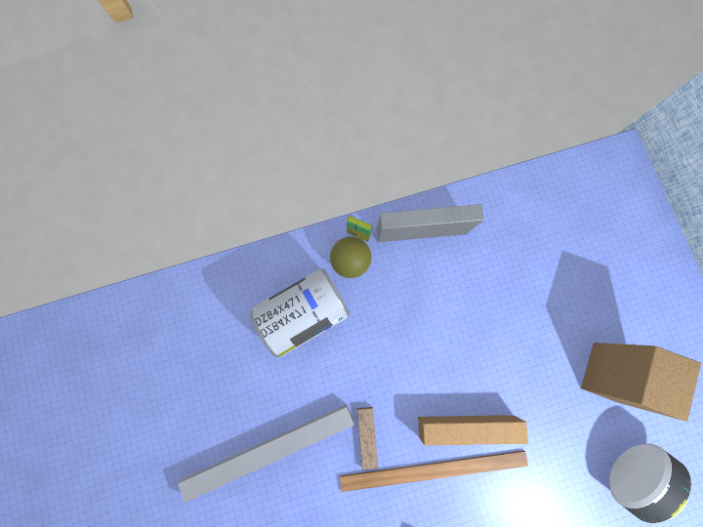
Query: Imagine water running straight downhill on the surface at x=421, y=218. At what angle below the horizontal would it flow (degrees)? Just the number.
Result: 0
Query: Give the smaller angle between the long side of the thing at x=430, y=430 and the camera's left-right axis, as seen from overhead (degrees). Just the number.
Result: 1
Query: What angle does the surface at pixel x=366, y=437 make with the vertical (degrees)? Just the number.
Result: 90
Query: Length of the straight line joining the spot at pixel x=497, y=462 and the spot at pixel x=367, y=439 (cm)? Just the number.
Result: 17.2
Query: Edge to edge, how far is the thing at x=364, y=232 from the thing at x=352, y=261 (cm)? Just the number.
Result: 0.7
